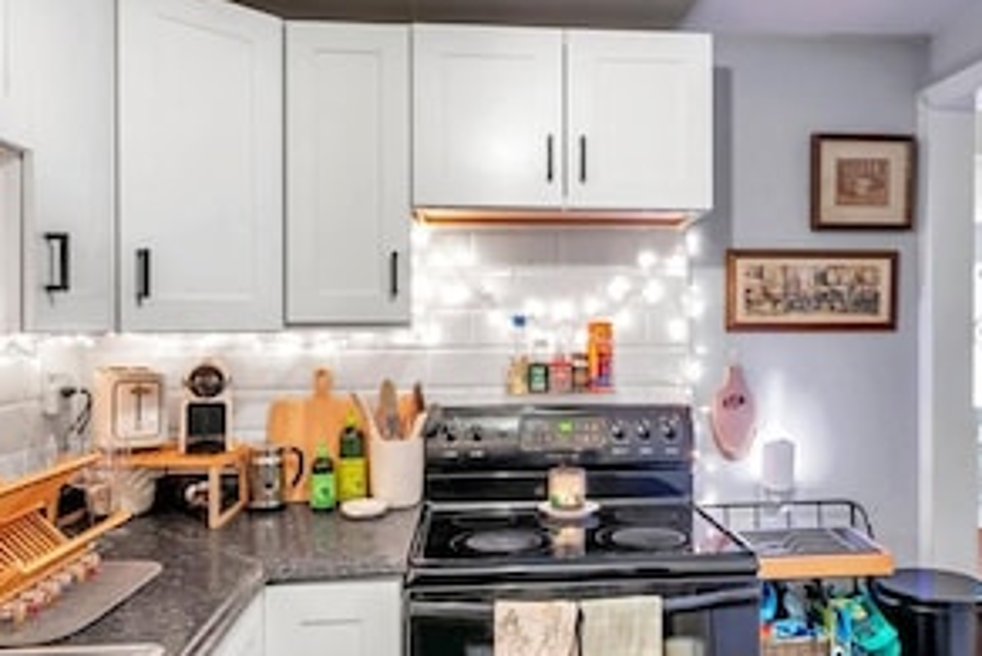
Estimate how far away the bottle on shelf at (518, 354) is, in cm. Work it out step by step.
Edges: (520, 313), (516, 396)
Real size ≈ 25.3 cm
Size in the image = √((520 − 516)² + (396 − 313)²) = 83 px
Focal length ≈ 890 px
Distance from the camera = focal length × real size ÷ size in the image = 890 × 25.3 ÷ 83 = 271.3 cm
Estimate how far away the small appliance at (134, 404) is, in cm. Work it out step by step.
Edges: (129, 366), (129, 450)
Real size ≈ 21.8 cm
Size in the image = 450 − 366 = 84 px
Distance from the camera = focal length × real size ÷ size in the image = 890 × 21.8 ÷ 84 = 231.0 cm
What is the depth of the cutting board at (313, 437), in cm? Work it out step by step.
Edges: (323, 367), (287, 501)
Real size ≈ 39.1 cm
Size in the image = √((323 − 287)² + (501 − 367)²) = 139 px
Distance from the camera = focal length × real size ÷ size in the image = 890 × 39.1 ÷ 139 = 250.4 cm
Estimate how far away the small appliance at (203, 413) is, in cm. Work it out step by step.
Edges: (205, 362), (205, 452)
Real size ≈ 24.2 cm
Size in the image = 452 − 362 = 90 px
Distance from the camera = focal length × real size ÷ size in the image = 890 × 24.2 ÷ 90 = 239.3 cm
